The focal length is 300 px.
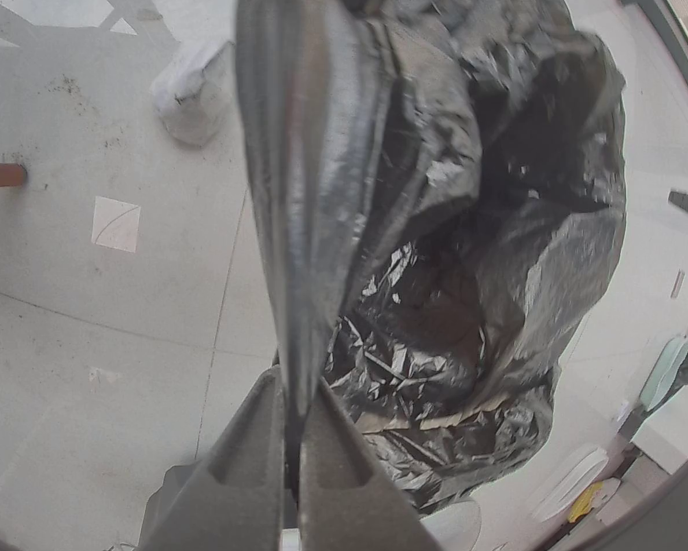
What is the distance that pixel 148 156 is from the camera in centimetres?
26.9

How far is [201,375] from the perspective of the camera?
1.299ft

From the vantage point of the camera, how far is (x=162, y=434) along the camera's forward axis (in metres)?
0.422

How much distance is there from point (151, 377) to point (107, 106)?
370 millimetres

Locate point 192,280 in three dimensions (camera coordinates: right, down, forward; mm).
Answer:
(-184, 11, 340)

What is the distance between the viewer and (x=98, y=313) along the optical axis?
318 mm

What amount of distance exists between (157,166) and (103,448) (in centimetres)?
51.2

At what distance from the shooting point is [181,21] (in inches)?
8.68

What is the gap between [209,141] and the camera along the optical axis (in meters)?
0.284

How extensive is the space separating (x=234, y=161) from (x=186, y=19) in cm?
17.7

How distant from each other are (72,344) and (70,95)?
340 mm

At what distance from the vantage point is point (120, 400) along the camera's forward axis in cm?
37.6

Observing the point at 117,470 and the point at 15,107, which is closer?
the point at 15,107

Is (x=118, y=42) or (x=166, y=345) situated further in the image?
(x=166, y=345)

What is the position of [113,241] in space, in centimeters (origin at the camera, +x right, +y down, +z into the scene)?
(-27.3, -3.2, 29.2)

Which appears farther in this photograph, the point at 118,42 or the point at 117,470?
the point at 117,470

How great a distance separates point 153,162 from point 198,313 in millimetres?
196

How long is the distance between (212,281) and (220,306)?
3.7cm

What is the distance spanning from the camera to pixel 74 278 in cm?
29.1

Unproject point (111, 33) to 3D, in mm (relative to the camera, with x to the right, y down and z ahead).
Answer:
(-250, -263, 197)

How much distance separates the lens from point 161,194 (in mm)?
290
